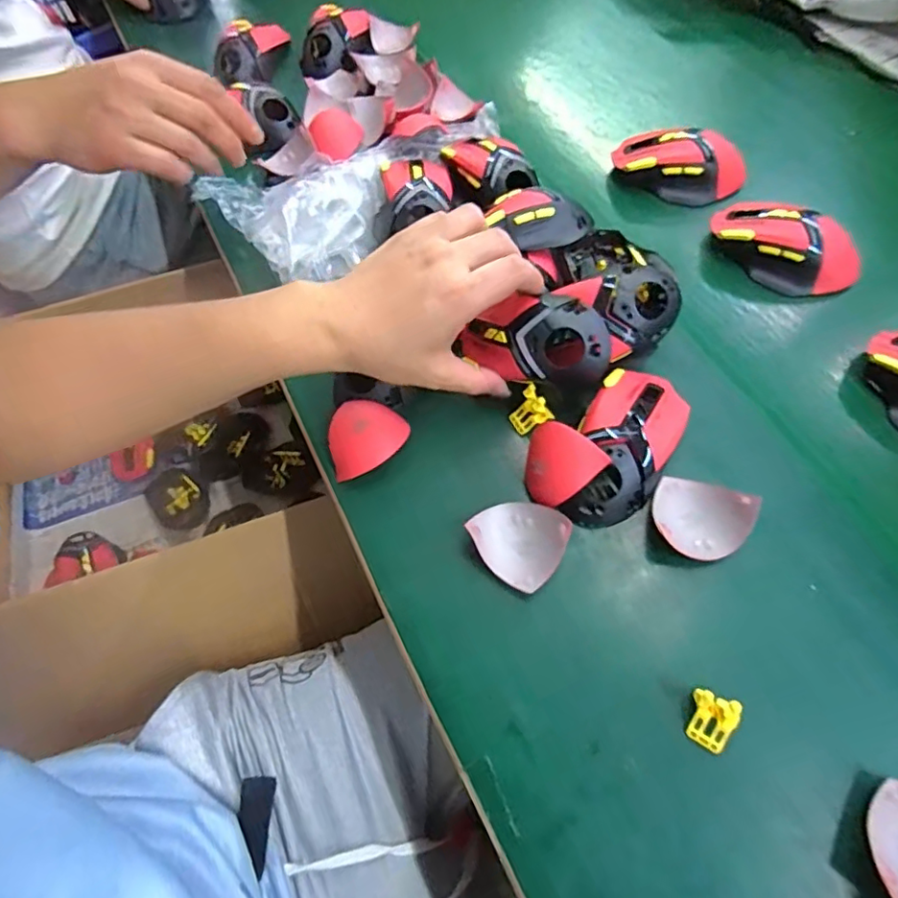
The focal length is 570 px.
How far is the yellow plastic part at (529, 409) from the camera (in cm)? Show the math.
Edges: (528, 383), (550, 421)
Actual size ≈ 3.2 cm
Size in pixels = √((550 − 528)² + (421 − 383)²) = 44 px
Depth = focal length × actual size / size in pixels = 570 × 3.2 / 44 = 41.5 cm
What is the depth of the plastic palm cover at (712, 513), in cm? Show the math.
Edges: (651, 504), (751, 532)
Actual size ≈ 6.8 cm
Size in pixels = √((751 − 651)² + (532 − 504)²) = 104 px
Depth = focal length × actual size / size in pixels = 570 × 6.8 / 104 = 37.3 cm
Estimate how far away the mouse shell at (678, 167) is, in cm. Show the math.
Edges: (612, 169), (746, 169)
Actual size ≈ 12.4 cm
Size in pixels = 746 − 612 = 134 px
Depth = focal length × actual size / size in pixels = 570 × 12.4 / 134 = 52.7 cm
